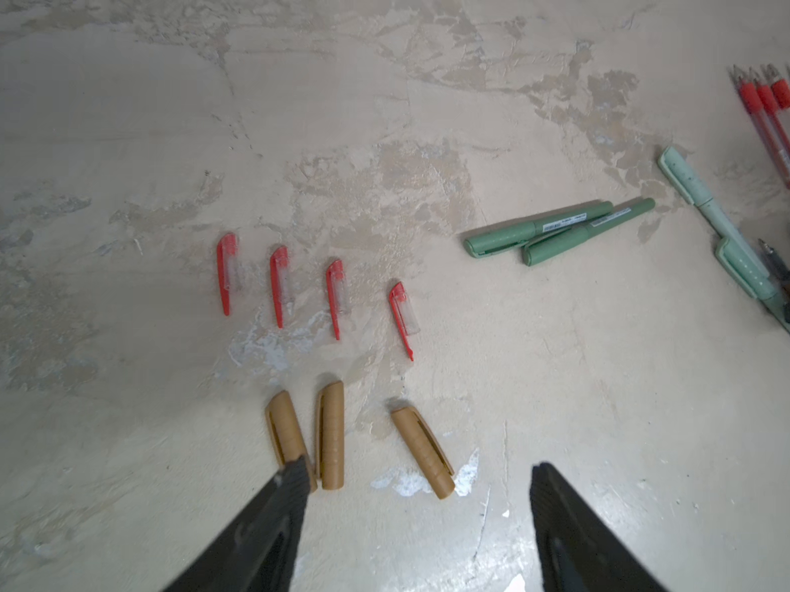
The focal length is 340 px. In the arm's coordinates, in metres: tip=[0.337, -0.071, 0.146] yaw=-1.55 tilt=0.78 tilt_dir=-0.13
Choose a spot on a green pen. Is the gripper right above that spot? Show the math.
Green pen: at (509, 236)
Spot straight below the gripper: (385, 439)
Error right in the image ~ 0.091 m
Error up in the image ~ 0.135 m
Image right, in the arm's axes = (cos(yaw), sin(yaw)) = (cos(-1.55), sin(-1.55)) = (0.021, -1.000)
Image up, in the arm's axes = (-sin(yaw), cos(yaw)) = (1.000, 0.021)
Move = error right * image right + error up * image up = 0.091 * (0.021, -1.000) + 0.135 * (1.000, 0.021) = (0.137, -0.088) m
Goal = tip + move = (0.337, -0.071) + (0.137, -0.088) = (0.474, -0.159) m
Length of the move = sqrt(0.137**2 + (-0.088)**2) = 0.163 m
Lined up (within 0.02 m)? 0.163 >= 0.02, so no
